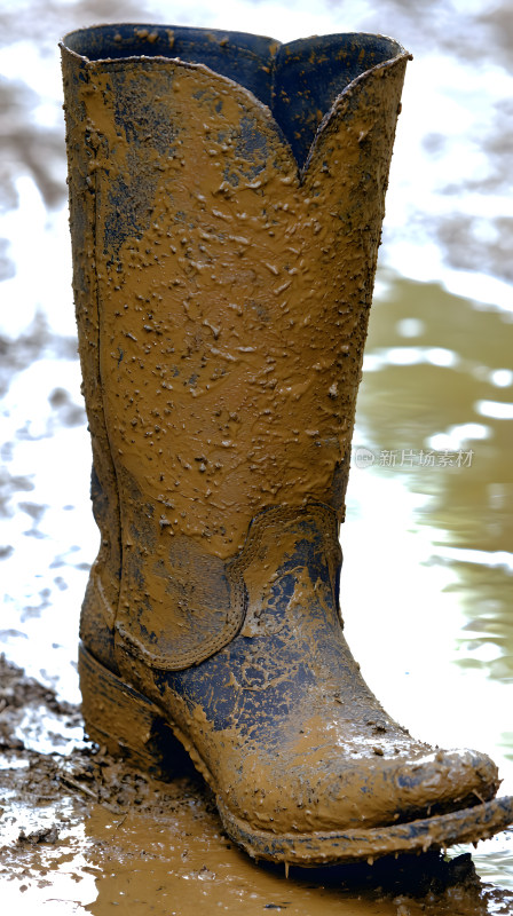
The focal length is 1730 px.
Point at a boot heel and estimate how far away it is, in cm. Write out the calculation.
Pixel: (128, 723)
Endpoints: (78, 662), (178, 775)
Apparent span = √((178 - 78)² + (775 - 662)²) = 151 px
Actual span ≈ 7.2 cm
Distance from the camera = focal length × actual span / apparent span = 1730 × 7.2 / 151 = 82.5 cm
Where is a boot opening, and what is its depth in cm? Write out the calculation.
Pixel: (254, 65)
Endpoints: (66, 36), (401, 54)
Apparent span = √((401 - 66)² + (54 - 36)²) = 335 px
Actual span ≈ 15.7 cm
Distance from the camera = focal length × actual span / apparent span = 1730 × 15.7 / 335 = 81.1 cm
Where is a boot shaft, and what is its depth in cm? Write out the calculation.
Pixel: (219, 287)
Endpoints: (173, 663), (246, 36)
Apparent span = √((246 - 173)² + (663 - 36)²) = 631 px
Actual span ≈ 28.0 cm
Distance from the camera = focal length × actual span / apparent span = 1730 × 28.0 / 631 = 76.8 cm
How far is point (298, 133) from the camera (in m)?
0.81
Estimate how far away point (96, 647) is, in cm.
83.7
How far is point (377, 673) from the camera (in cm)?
94.6
